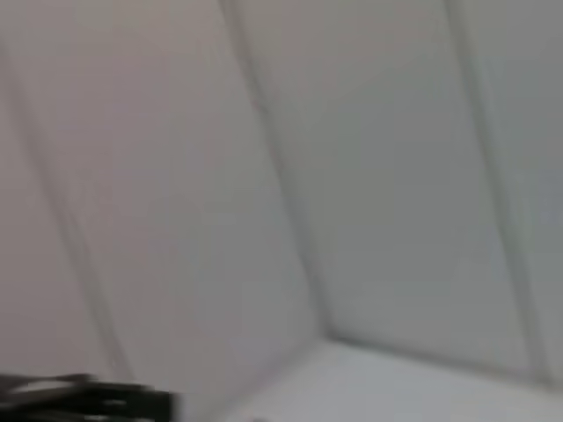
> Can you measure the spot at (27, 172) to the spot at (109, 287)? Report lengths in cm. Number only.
19.2
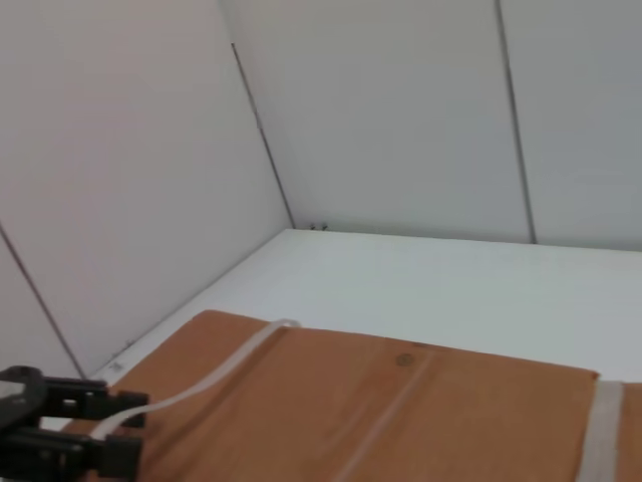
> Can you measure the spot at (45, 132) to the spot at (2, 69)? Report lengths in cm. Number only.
8.0
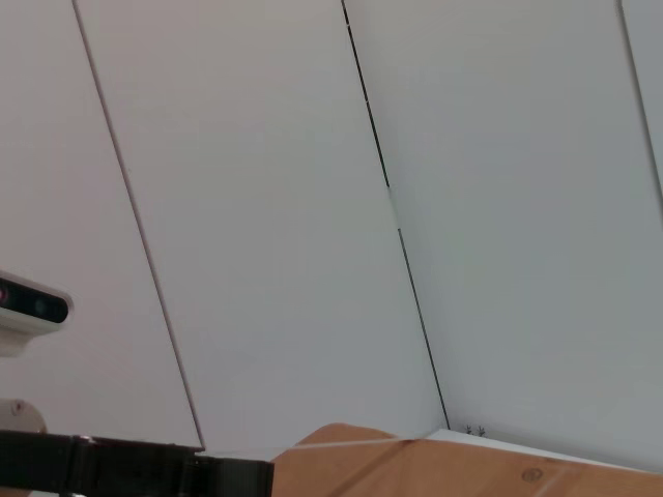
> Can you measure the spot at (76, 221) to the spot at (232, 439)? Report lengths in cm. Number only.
28.0
